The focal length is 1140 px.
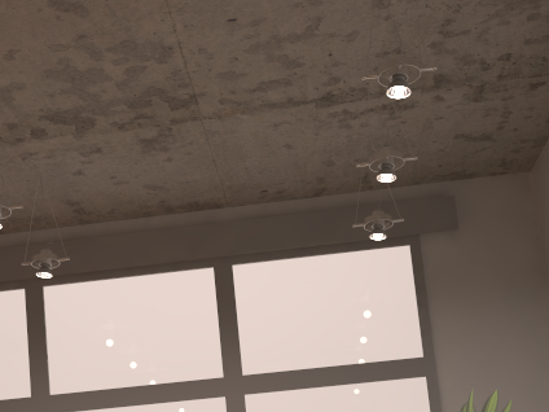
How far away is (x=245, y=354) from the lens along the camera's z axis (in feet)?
19.2

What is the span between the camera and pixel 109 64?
429 cm

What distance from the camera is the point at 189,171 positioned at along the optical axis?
5.51 m

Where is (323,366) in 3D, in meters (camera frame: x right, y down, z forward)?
(0.25, 0.82, 5.83)

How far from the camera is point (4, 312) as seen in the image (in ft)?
19.7

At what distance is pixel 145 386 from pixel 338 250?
4.02 ft

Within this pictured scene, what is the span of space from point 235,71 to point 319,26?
43 cm

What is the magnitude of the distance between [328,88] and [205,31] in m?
0.78

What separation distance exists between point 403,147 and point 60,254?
1886mm

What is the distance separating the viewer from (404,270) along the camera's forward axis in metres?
5.95

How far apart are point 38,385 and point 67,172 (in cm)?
124

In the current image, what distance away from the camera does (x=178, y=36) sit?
415cm

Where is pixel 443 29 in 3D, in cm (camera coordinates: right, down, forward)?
(61, -63, 435)

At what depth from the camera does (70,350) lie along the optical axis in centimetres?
592

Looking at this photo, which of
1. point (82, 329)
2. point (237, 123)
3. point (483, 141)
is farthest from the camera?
point (82, 329)

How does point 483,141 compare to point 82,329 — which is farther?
point 82,329

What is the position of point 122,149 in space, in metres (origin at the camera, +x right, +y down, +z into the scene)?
(-0.68, -0.25, 5.13)

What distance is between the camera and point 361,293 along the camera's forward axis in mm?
5931

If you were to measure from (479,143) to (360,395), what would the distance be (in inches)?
53.7

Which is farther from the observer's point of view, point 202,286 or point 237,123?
point 202,286

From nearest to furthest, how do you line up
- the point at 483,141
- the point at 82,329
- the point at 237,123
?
the point at 237,123, the point at 483,141, the point at 82,329

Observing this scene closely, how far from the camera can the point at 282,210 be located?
609 cm
